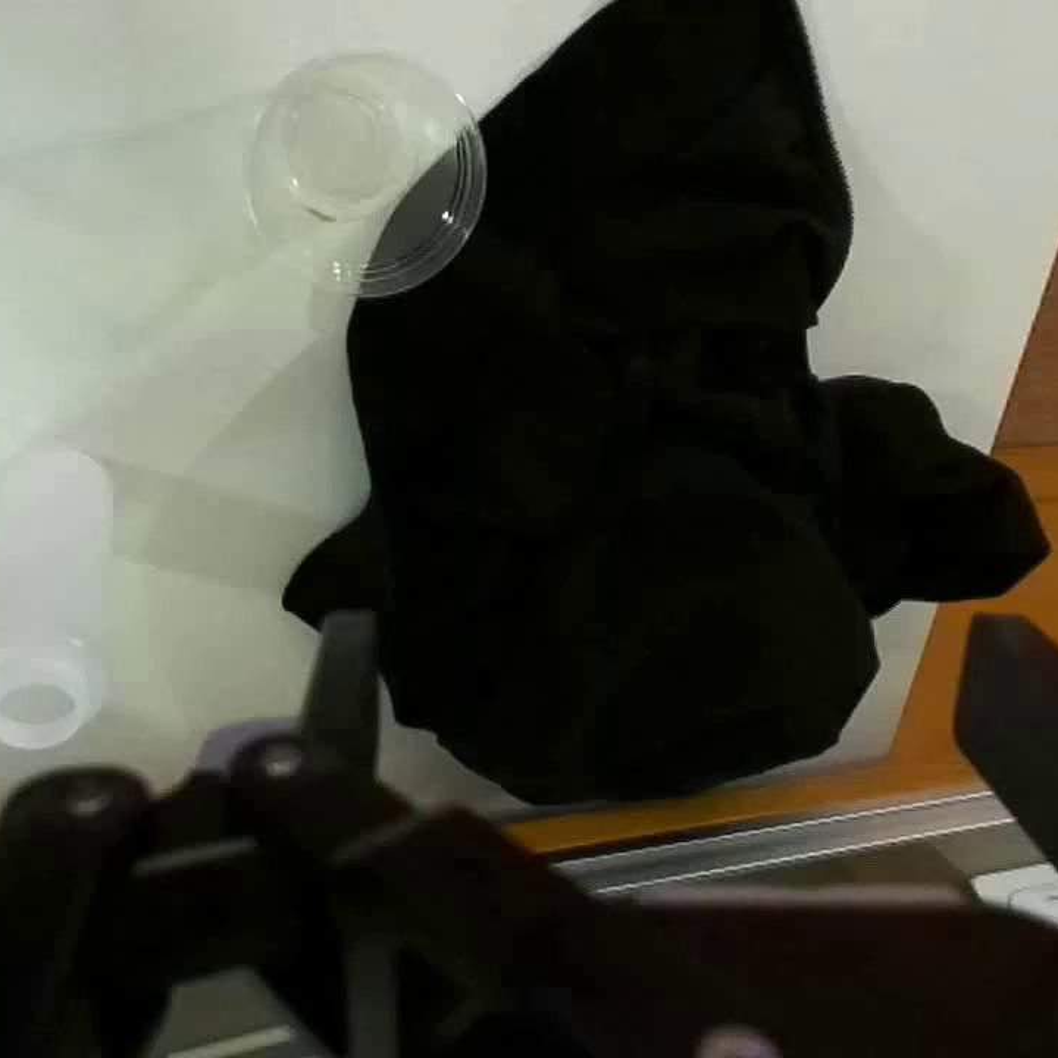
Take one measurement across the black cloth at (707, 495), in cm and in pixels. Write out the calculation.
Real size ≈ 30.1 cm
Endpoints: (476, 232), (870, 679)
Size in the image = sqrt((870 - 476)^2 + (679 - 232)^2) = 596 px
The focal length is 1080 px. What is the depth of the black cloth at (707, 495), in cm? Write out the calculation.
Distance = focal length * real size / size in the image = 1080 * 30.1 / 596 = 54.5 cm
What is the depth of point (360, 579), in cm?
56.6
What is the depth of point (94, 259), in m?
0.49
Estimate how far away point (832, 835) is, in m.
0.68
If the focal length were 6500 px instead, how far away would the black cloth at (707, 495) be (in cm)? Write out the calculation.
Distance = focal length * real size / size in the image = 6500 * 30.1 / 596 = 328.3 cm
